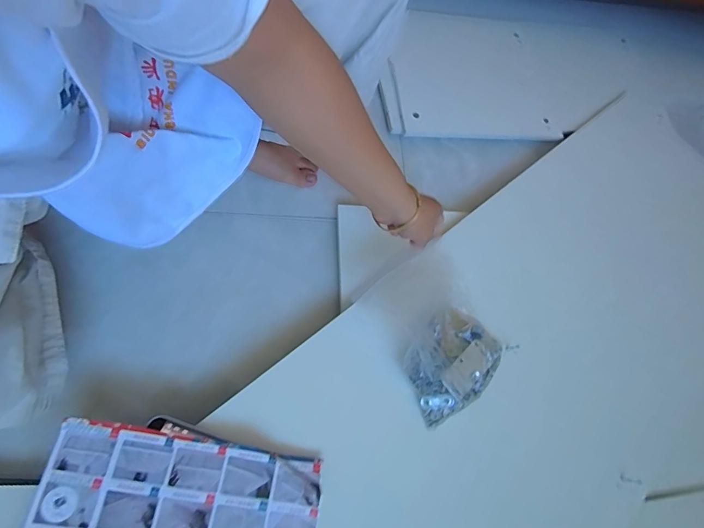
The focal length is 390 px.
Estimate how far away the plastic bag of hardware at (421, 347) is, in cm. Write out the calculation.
Edges: (390, 269), (474, 402)
Physical span ≈ 20.4 cm
Span in pixels = √((474 - 390)² + (402 - 269)²) = 157 px
Depth = focal length × physical span / span in pixels = 390 × 20.4 / 157 = 50.7 cm
